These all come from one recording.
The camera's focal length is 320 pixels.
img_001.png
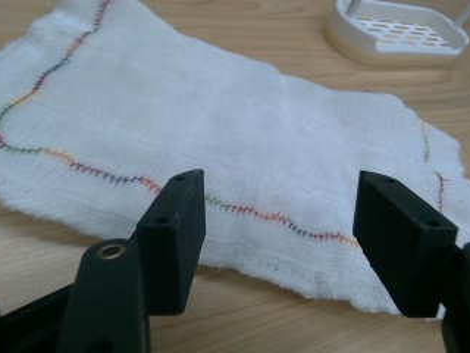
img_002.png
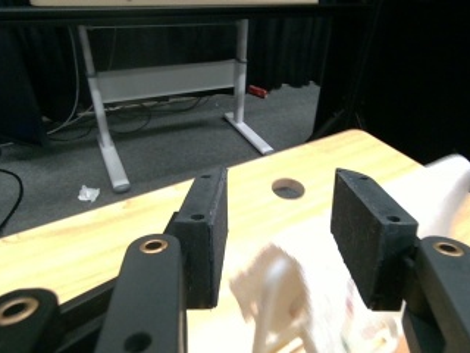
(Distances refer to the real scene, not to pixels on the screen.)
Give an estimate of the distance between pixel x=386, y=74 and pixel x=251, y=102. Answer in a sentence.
That's roughly 103.4 cm.

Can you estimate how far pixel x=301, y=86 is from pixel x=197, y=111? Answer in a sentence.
It's about 96.5 cm.

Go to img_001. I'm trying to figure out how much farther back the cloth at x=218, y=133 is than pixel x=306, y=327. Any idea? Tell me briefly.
Around 3.7 cm, I think.

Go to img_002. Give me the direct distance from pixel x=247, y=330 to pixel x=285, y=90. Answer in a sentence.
The distance is about 232.8 cm.

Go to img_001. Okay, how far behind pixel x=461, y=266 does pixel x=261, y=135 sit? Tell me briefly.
Estimated 10.9 cm.

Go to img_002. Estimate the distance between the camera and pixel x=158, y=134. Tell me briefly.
180.3 cm from the camera.

